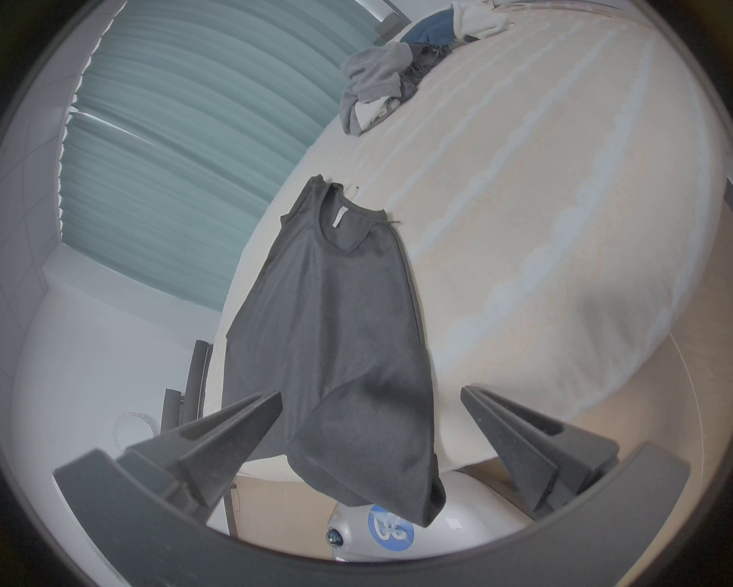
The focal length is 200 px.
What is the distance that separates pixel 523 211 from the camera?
9.8 centimetres

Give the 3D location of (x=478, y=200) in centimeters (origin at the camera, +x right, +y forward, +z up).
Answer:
(8.2, 12.4, 6.7)

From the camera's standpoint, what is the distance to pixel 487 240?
0.368ft

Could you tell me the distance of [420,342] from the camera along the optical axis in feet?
0.393

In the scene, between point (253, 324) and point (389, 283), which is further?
point (253, 324)

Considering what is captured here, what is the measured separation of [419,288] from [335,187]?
0.841ft

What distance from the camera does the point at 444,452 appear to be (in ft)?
0.290

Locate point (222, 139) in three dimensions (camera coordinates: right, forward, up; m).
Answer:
(-1.057, 1.018, 1.131)

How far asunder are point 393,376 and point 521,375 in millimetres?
74

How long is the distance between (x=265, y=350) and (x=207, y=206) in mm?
1810

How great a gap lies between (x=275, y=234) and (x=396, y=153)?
482 millimetres

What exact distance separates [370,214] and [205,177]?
1813 mm

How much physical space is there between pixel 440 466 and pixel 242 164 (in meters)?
1.856

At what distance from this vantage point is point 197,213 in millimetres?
1349

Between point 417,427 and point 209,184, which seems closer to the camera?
point 417,427

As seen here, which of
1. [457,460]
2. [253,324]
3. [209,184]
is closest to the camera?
[457,460]

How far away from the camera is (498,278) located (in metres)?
0.100

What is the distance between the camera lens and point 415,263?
0.148 meters

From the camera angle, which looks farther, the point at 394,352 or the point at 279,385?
the point at 279,385

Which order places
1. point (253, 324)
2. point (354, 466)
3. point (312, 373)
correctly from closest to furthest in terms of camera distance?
point (354, 466) < point (312, 373) < point (253, 324)

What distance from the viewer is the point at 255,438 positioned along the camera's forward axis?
0.065 m

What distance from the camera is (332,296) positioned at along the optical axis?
0.677 ft

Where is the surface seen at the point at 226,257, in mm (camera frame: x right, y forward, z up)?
(-1438, 1756, 373)
